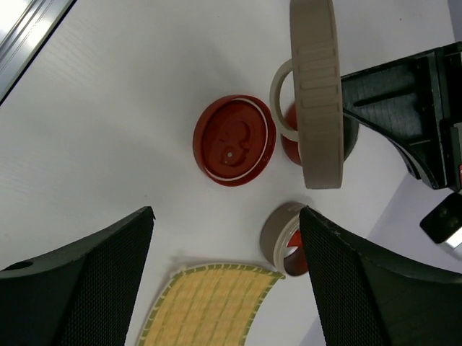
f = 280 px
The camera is 30.1 cm above the table.
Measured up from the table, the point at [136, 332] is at 0.0 cm.
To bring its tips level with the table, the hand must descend 18.9 cm.
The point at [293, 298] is 0.0 cm above the table.
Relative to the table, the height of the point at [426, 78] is 20.4 cm.
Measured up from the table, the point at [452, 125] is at 22.5 cm.
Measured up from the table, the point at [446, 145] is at 22.4 cm.
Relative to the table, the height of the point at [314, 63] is 20.8 cm.
